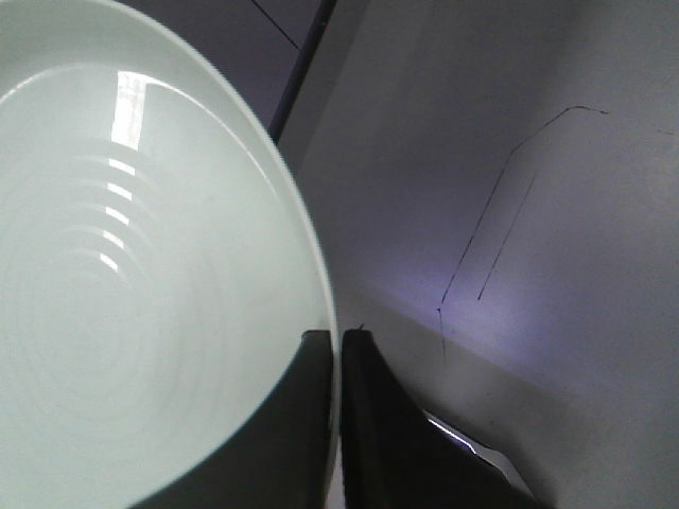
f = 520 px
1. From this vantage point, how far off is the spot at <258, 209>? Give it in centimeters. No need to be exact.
about 14 centimeters
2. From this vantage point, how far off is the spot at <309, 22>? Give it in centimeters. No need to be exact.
about 115 centimeters
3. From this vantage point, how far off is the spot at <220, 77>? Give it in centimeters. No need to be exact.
about 14 centimeters
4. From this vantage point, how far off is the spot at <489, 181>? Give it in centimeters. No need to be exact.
about 109 centimeters
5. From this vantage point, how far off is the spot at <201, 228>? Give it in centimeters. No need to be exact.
about 15 centimeters
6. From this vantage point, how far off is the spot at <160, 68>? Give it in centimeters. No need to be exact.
about 14 centimeters
